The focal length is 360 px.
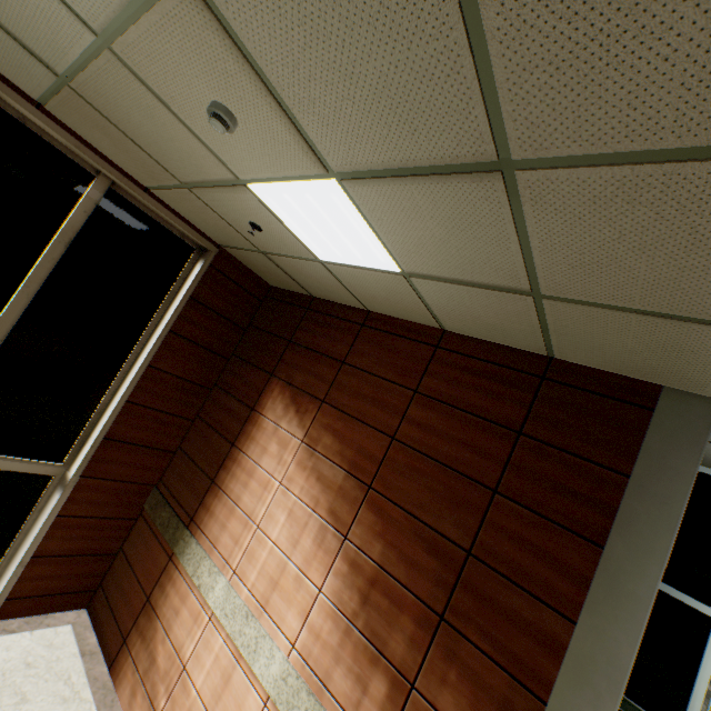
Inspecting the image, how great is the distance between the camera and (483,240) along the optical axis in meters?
1.95

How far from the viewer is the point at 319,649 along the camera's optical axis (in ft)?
9.84

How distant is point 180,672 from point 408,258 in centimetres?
459

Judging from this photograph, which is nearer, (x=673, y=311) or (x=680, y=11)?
(x=680, y=11)

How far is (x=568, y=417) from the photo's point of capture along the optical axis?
273 centimetres

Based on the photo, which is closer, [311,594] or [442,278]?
[442,278]

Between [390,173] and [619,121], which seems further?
[390,173]

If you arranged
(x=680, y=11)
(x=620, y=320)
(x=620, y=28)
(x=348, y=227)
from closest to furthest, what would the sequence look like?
(x=680, y=11), (x=620, y=28), (x=620, y=320), (x=348, y=227)

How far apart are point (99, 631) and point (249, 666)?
258cm

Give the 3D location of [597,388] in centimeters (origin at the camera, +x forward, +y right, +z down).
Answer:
(271, 184, 25)

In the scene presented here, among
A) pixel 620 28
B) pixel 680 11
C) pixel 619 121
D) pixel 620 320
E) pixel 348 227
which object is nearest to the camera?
pixel 680 11

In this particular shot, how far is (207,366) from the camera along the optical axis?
16.6 ft

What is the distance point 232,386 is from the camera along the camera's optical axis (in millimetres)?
4996

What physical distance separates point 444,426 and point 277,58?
279cm

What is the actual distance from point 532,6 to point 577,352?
2269mm

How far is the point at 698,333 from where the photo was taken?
182 cm

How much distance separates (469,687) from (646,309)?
8.69 feet

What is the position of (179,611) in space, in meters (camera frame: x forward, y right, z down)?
(3.92, -1.94, 2.82)

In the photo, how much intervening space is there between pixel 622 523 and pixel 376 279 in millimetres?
2523

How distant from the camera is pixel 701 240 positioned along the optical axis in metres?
1.33

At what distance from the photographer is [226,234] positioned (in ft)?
13.5

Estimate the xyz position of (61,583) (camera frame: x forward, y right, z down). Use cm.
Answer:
(442, -365, 284)

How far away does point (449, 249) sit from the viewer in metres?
2.19
